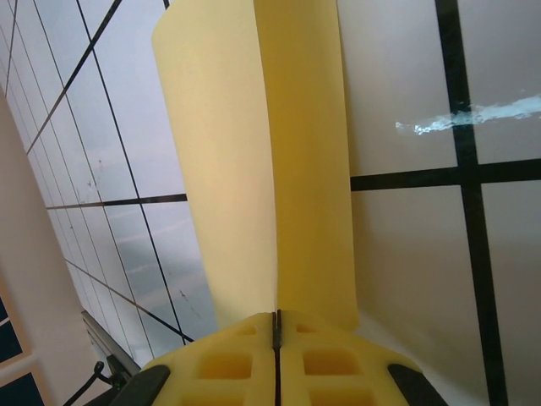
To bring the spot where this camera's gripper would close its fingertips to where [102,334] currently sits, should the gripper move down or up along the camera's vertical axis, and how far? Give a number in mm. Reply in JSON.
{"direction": "down", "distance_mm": 182}

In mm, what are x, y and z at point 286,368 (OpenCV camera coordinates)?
(3, 30, 61)

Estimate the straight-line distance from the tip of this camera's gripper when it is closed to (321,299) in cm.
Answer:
1.8

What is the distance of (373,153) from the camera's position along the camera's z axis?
3.29 inches

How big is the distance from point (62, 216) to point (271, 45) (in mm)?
520

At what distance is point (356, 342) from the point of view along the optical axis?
0.231 feet

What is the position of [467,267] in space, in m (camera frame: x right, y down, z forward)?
(0.044, 0.014, 0.075)

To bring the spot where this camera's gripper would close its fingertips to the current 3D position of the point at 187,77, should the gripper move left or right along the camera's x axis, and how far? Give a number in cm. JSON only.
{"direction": "left", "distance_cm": 3.4}

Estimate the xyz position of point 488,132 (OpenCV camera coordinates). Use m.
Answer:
(0.042, -0.014, 0.064)

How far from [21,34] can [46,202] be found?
13.19 inches

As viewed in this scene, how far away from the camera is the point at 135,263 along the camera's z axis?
10.78 inches

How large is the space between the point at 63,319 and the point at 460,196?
0.773 metres

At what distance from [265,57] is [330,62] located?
0.017 metres

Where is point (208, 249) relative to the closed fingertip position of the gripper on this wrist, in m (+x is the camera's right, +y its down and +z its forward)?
(-0.032, -0.014, 0.067)

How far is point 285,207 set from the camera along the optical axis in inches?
3.77

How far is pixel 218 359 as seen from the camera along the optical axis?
0.070 metres

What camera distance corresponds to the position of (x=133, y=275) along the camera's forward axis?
0.957ft

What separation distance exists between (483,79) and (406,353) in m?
0.073

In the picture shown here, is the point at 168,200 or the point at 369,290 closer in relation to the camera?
the point at 369,290

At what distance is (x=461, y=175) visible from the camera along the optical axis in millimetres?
70

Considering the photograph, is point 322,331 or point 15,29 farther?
point 15,29

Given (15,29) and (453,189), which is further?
(15,29)

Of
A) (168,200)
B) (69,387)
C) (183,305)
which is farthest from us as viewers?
(69,387)

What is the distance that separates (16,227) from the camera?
1.978 ft

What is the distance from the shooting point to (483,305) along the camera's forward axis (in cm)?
7.4

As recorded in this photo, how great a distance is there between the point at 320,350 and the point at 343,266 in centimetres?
3.3

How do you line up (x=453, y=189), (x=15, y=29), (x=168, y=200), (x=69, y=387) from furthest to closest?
(x=69, y=387)
(x=15, y=29)
(x=168, y=200)
(x=453, y=189)
